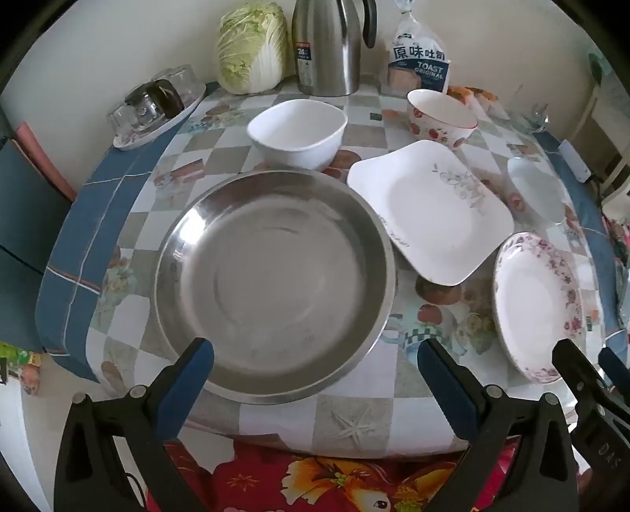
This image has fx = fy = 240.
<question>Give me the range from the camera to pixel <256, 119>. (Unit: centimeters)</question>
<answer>25.3 centimeters</answer>
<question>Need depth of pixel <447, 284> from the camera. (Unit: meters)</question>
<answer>0.190 meters</answer>
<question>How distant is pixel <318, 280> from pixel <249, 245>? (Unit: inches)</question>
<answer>3.3 inches</answer>
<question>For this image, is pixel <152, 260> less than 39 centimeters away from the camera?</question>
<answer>yep</answer>
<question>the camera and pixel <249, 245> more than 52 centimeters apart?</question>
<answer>nope</answer>
